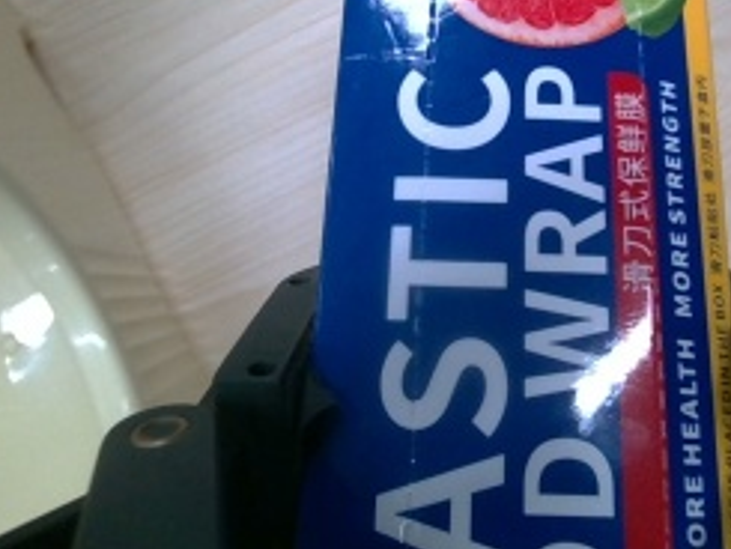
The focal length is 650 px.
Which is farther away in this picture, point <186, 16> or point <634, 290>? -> Point <186, 16>.
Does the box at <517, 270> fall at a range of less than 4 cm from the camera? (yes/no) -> No.
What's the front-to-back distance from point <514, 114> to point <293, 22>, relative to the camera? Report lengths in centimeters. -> Roughly 22.7 cm.
